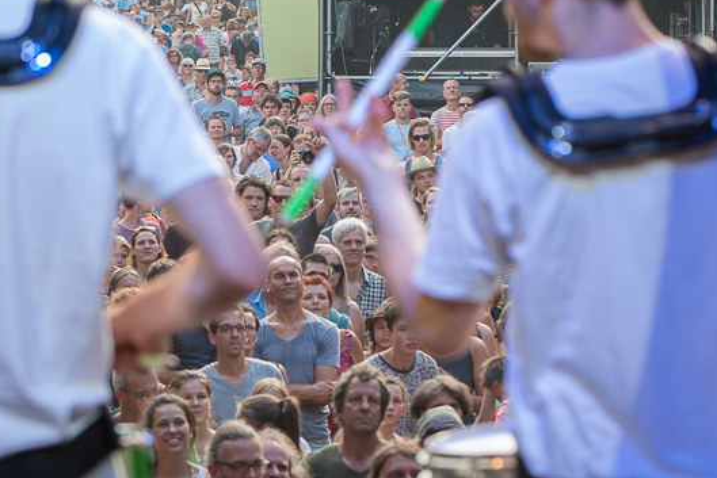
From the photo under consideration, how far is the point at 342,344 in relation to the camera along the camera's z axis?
1014cm

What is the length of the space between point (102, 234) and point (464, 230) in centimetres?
48

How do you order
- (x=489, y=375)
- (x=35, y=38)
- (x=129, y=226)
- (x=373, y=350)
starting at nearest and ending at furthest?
(x=35, y=38) < (x=489, y=375) < (x=373, y=350) < (x=129, y=226)

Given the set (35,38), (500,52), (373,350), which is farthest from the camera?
(500,52)

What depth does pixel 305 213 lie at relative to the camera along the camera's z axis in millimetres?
12815

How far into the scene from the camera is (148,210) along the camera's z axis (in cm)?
1371

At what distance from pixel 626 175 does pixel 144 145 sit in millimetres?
632

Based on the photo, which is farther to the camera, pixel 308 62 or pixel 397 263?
pixel 308 62

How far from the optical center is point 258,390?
8.38 m

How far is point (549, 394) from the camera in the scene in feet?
8.52

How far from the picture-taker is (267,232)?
1216cm

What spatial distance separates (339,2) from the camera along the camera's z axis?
63.7 feet

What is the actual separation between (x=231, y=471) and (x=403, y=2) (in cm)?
1333

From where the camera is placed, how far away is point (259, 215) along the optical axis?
12643 millimetres

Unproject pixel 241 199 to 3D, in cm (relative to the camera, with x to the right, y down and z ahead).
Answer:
(-75, -26, 1269)

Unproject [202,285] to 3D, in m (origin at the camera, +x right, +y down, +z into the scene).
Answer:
(-0.20, 0.06, 2.60)

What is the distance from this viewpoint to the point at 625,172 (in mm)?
2553

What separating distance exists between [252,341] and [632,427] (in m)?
7.11

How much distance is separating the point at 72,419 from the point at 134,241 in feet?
31.0

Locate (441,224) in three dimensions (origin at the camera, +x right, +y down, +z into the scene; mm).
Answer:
(113, -20, 2672)

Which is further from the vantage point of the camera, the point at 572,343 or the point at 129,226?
the point at 129,226

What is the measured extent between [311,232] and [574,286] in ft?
33.9
